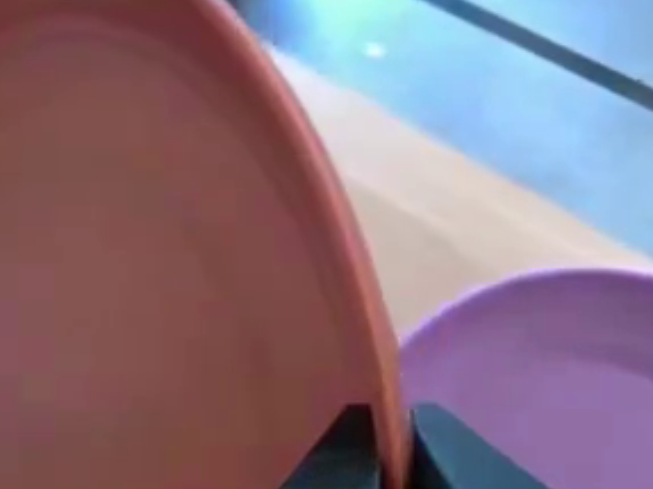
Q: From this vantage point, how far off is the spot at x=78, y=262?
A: 16.6cm
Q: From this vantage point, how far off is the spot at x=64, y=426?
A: 16.9cm
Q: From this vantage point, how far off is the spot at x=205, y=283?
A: 14.7cm
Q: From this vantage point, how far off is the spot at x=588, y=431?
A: 27.6cm
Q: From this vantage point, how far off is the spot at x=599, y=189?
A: 167.8cm
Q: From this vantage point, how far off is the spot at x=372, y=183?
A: 34.9cm
